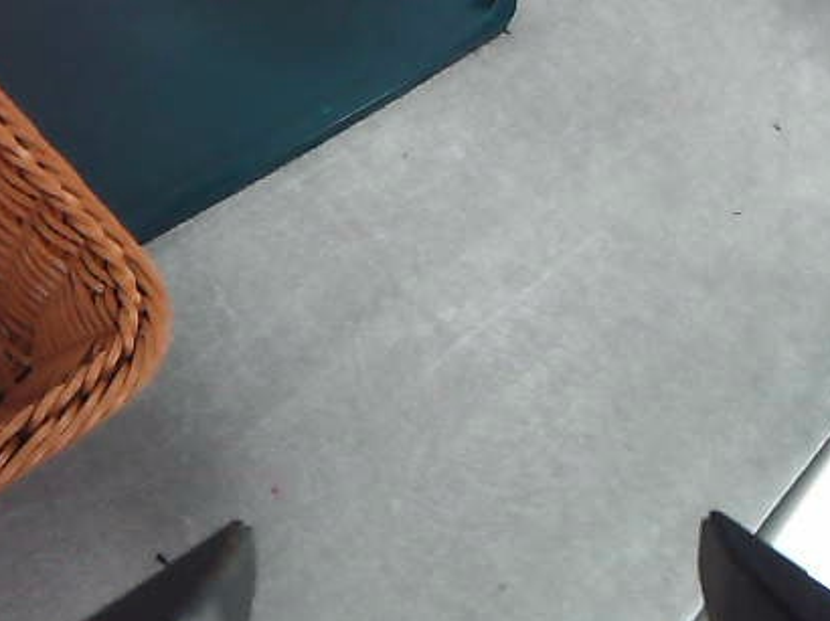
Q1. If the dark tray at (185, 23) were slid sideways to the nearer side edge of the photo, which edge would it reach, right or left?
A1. Left

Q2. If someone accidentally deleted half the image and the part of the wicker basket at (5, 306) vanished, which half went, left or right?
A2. Left

